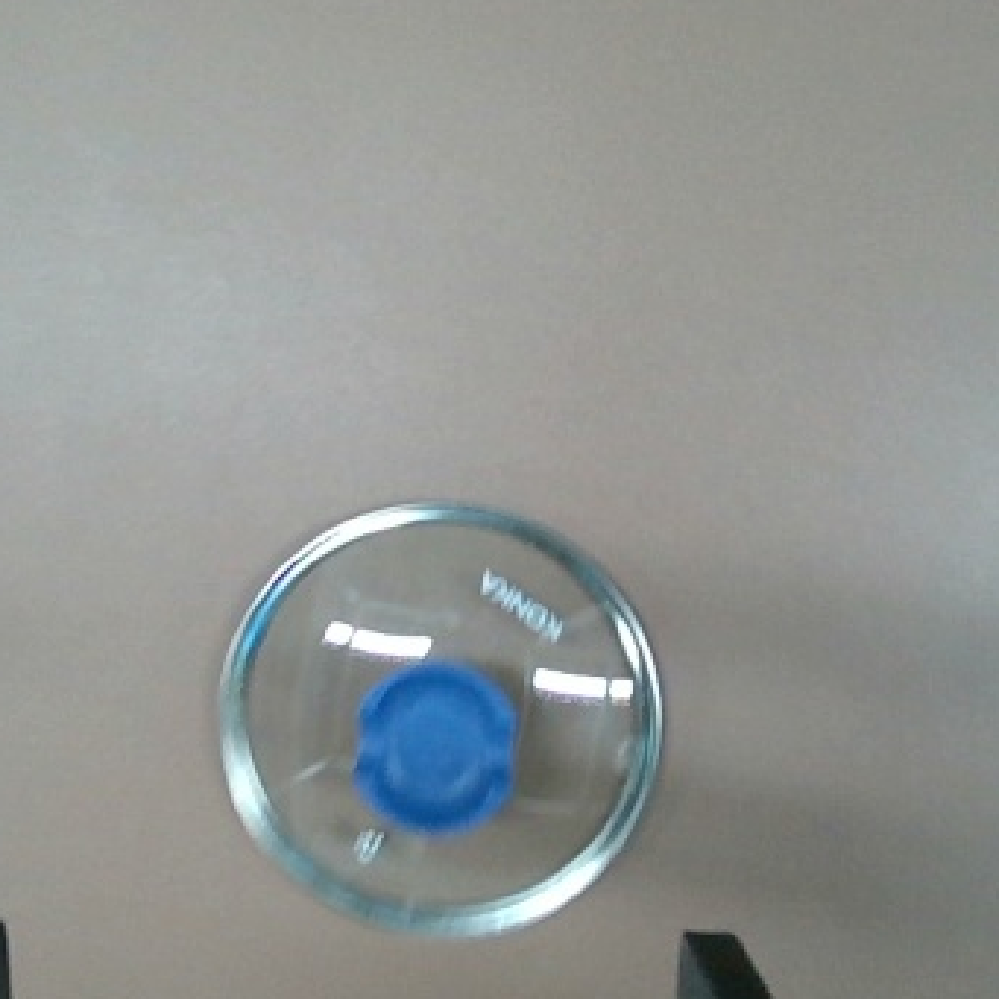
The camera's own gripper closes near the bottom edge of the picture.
the lid at (x=440, y=763) horizontal offset from tool tip: Right: 2 cm
the lid at (x=440, y=763) forward offset from the jaw tips along the tool axis: 23 cm
